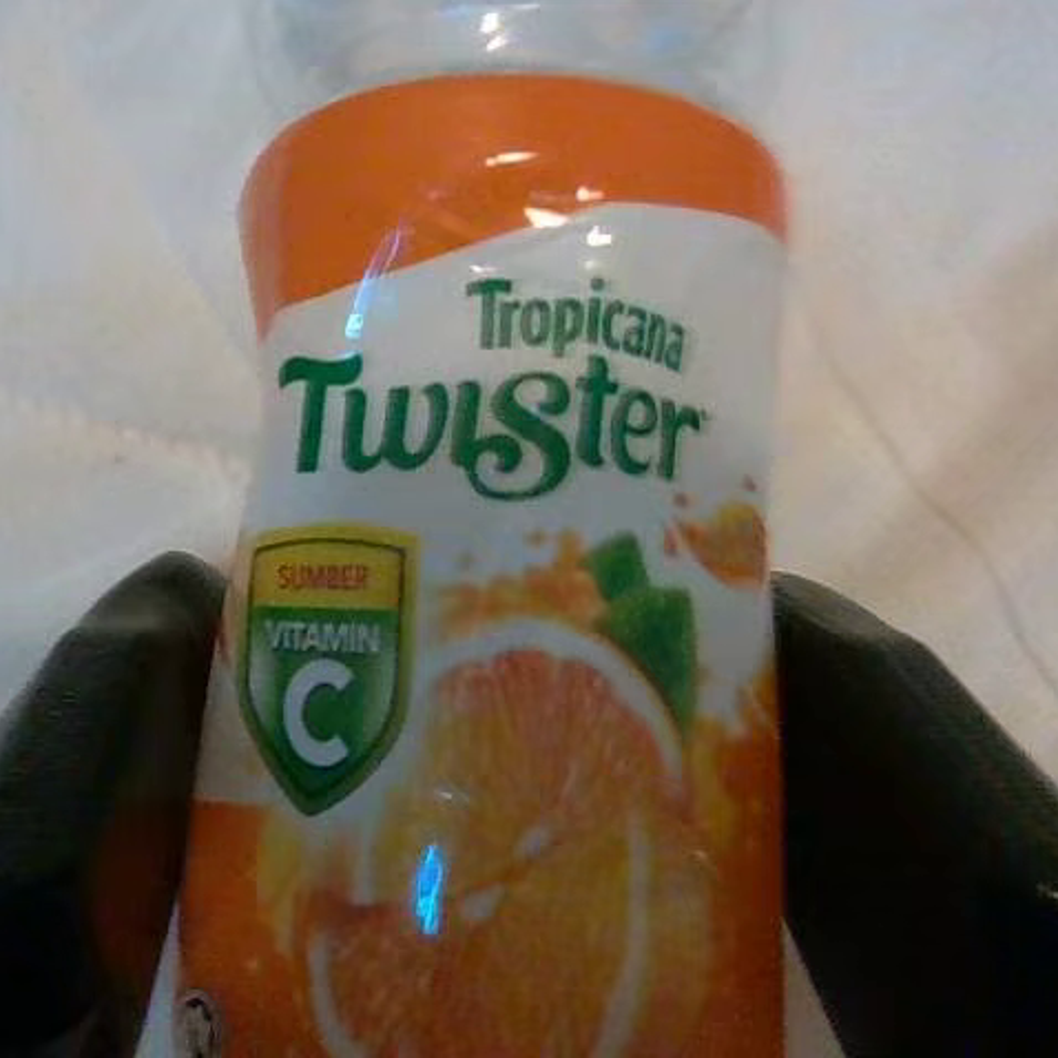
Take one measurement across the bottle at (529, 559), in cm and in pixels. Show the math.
Actual span ~ 4.6 cm
Opposite edges: (235, 559), (766, 559)
Apparent span = 766 - 235 = 531 px
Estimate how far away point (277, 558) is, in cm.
7.5
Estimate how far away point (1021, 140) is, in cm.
11.6
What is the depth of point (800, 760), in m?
0.079
